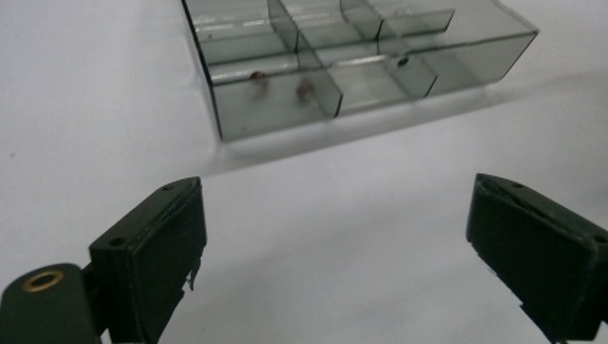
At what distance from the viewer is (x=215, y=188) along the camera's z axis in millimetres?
145

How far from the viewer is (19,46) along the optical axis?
18.9 cm

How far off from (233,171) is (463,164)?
4.84 inches

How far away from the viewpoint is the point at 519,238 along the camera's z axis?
6.8cm

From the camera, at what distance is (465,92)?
0.205 meters

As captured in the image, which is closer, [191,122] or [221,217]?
[221,217]

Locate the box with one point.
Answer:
(337,59)

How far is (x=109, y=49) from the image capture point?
0.646 feet

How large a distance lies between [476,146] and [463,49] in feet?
0.180

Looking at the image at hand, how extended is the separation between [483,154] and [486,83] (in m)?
0.056

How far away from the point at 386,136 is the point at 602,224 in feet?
0.373

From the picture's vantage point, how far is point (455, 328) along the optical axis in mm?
118

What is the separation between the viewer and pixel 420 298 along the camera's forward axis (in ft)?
0.407

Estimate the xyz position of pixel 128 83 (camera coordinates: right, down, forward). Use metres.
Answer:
(-0.102, -0.051, 0.180)

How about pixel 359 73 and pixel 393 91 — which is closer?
pixel 359 73

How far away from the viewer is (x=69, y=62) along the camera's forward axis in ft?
0.610

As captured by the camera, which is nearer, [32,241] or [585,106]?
[32,241]

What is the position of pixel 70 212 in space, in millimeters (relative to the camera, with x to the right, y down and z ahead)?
(-98, 18, 131)
